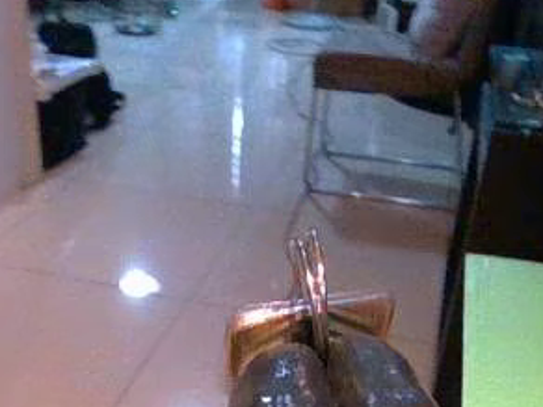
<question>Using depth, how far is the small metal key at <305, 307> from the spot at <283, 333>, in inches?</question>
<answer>0.2</answer>
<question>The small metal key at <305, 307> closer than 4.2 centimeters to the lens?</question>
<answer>no</answer>
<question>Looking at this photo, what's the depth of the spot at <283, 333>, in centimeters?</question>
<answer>10.3</answer>
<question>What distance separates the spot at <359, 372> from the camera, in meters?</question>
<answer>0.082</answer>
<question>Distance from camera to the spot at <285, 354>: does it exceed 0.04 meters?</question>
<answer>yes</answer>
